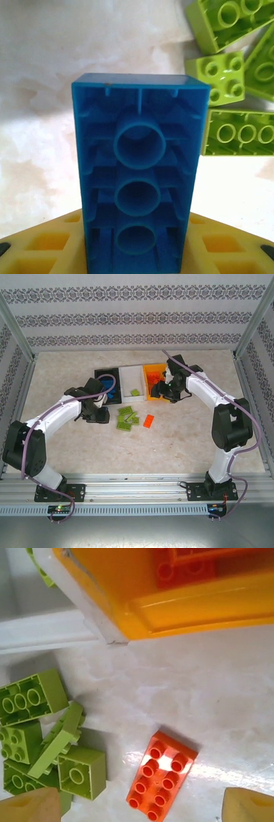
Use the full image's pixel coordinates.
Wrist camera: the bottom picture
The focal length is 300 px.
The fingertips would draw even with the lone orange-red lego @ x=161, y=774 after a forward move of 0.091 meters.
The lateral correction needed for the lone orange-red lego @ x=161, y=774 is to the right.
